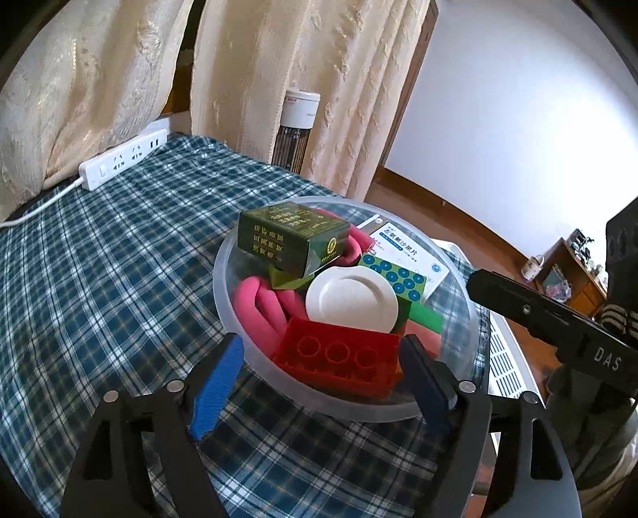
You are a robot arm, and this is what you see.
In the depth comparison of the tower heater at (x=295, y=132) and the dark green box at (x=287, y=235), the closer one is the dark green box.
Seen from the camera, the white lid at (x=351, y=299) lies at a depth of 17 cm.
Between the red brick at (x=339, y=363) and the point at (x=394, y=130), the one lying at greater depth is the point at (x=394, y=130).
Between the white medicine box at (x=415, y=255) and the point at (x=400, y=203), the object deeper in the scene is the point at (x=400, y=203).
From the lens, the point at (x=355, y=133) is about 105 cm away.
